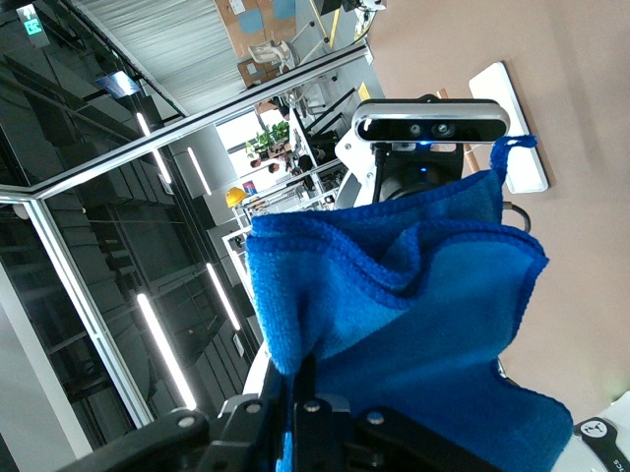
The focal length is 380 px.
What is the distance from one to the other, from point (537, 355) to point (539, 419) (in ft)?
3.016

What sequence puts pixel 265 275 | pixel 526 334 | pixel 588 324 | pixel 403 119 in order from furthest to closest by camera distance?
pixel 526 334 → pixel 588 324 → pixel 403 119 → pixel 265 275

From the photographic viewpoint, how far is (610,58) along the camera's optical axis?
0.469 metres

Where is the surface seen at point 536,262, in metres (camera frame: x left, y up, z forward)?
(-0.099, -0.011, 0.171)

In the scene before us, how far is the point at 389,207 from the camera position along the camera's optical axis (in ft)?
0.523

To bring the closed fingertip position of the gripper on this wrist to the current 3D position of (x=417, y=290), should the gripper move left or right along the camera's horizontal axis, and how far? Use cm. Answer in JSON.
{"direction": "right", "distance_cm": 4.9}

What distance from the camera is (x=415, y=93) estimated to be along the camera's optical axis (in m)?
1.002

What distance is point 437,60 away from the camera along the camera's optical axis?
2.756 feet

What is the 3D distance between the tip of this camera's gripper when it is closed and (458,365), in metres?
0.073

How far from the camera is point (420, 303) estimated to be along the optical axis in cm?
16.3

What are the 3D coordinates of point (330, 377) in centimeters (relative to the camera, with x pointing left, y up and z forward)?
(-0.5, -5.7, 15.5)

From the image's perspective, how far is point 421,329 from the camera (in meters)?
0.164

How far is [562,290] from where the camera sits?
0.742 meters

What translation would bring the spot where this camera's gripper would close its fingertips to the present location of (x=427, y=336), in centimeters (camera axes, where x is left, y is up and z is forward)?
(-5.9, 1.7, 0.1)

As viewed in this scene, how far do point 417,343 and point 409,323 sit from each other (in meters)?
0.010

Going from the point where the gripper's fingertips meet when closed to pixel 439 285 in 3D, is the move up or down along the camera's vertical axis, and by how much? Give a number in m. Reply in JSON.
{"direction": "up", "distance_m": 0.039}

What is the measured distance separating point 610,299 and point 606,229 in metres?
0.133

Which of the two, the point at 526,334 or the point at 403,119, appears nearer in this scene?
the point at 403,119

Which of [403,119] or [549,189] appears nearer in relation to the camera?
[403,119]

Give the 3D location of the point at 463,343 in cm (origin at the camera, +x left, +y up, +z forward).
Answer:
(-6.5, -4.7, 16.9)

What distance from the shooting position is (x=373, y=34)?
1.105 meters

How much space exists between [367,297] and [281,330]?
0.034m

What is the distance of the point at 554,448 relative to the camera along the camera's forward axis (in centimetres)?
15.7

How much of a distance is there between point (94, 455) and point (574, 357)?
3.088 ft

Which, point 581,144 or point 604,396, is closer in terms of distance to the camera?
point 581,144

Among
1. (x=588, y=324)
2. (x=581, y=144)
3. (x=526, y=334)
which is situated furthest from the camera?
(x=526, y=334)

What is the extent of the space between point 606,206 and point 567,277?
19.8 centimetres
